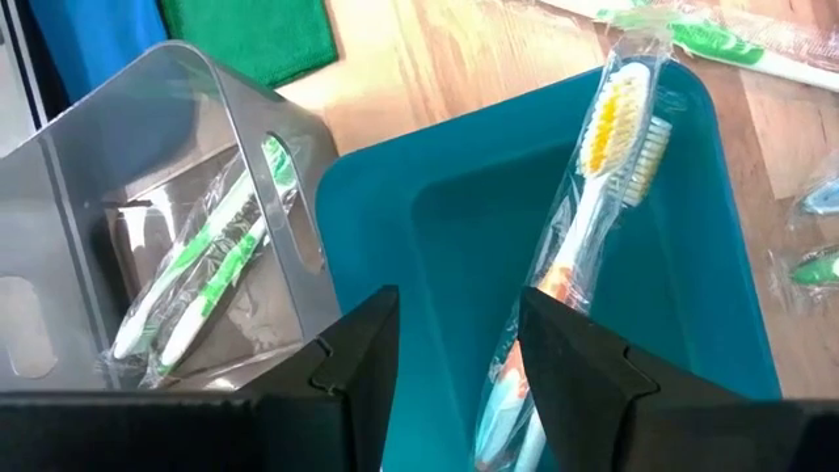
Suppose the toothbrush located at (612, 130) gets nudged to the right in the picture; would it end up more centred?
No
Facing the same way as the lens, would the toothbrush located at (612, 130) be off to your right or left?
Right
